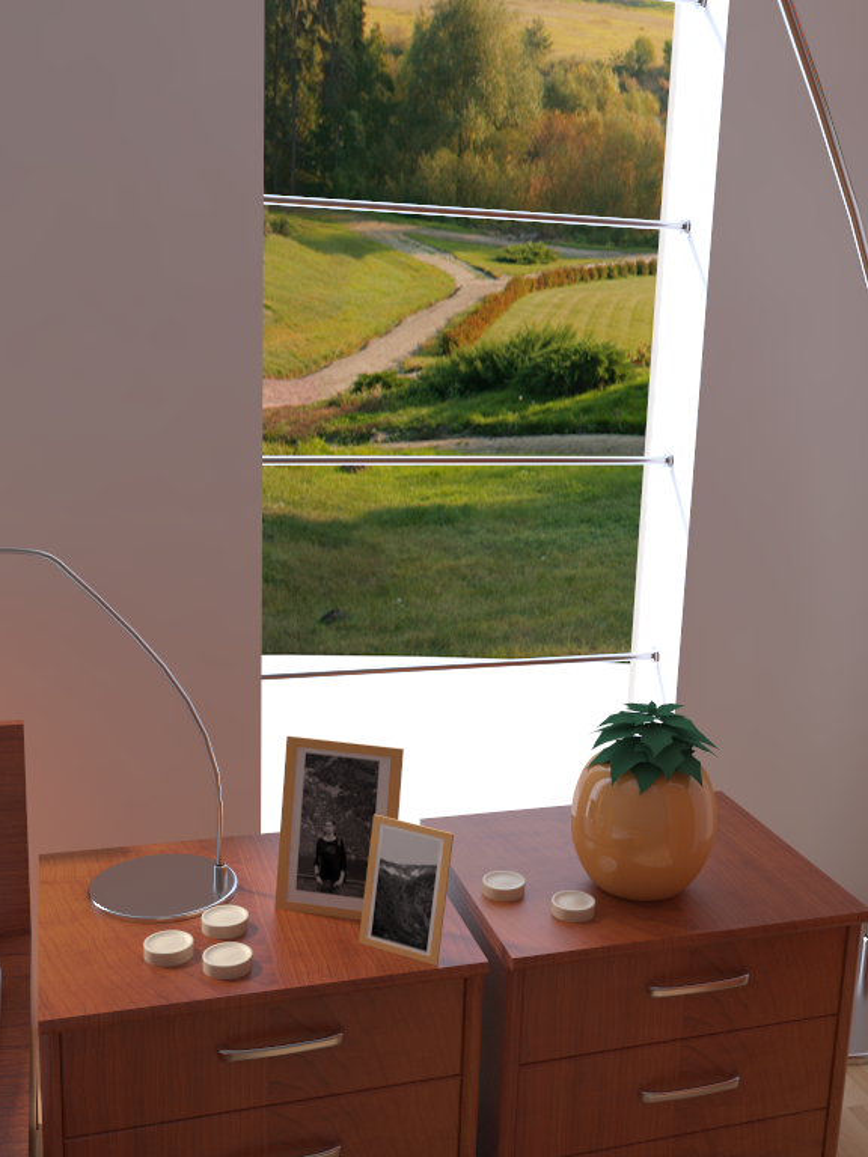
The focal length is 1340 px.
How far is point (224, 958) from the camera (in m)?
1.340
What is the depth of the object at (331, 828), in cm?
146.3
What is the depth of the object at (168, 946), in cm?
136.7
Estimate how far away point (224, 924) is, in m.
1.418
